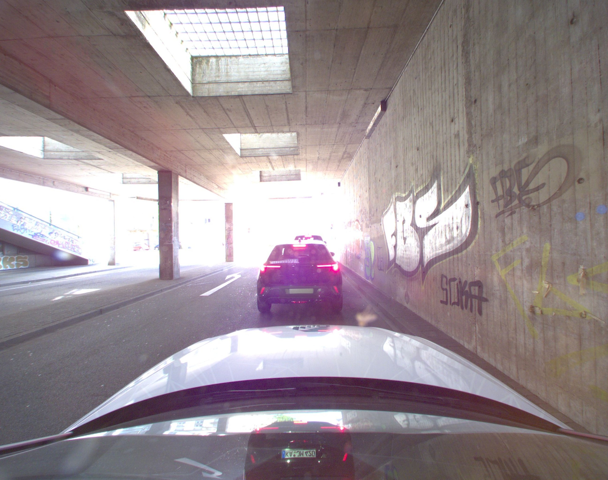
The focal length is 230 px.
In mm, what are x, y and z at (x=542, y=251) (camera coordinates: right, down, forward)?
(2063, 110, 2007)

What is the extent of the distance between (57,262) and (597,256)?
23.4m

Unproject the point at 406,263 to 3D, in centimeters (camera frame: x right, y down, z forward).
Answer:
(205, 52, 474)

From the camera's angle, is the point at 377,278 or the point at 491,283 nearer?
the point at 491,283

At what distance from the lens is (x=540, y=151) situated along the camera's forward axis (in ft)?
6.52

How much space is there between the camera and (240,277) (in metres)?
9.21

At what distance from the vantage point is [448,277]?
3306 millimetres

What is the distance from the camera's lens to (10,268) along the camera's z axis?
1291cm

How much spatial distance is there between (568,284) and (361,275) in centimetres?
699

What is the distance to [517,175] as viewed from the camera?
2.21m

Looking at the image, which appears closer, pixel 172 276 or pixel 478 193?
pixel 478 193

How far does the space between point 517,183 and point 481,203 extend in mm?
474

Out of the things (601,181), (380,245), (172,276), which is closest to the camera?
(601,181)

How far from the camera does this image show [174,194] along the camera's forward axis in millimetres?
8777

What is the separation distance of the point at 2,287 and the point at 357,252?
1404 cm

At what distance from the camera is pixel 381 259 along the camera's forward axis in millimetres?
6303

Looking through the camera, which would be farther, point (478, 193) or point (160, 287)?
point (160, 287)

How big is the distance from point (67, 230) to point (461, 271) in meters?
23.0

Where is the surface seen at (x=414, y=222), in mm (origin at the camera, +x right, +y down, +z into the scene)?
(2015, -309, 4324)

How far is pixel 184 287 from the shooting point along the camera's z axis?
24.4 ft

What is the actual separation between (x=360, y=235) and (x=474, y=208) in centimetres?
596

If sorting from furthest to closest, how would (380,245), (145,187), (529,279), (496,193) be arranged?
(145,187), (380,245), (496,193), (529,279)

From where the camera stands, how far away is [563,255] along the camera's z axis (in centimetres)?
183
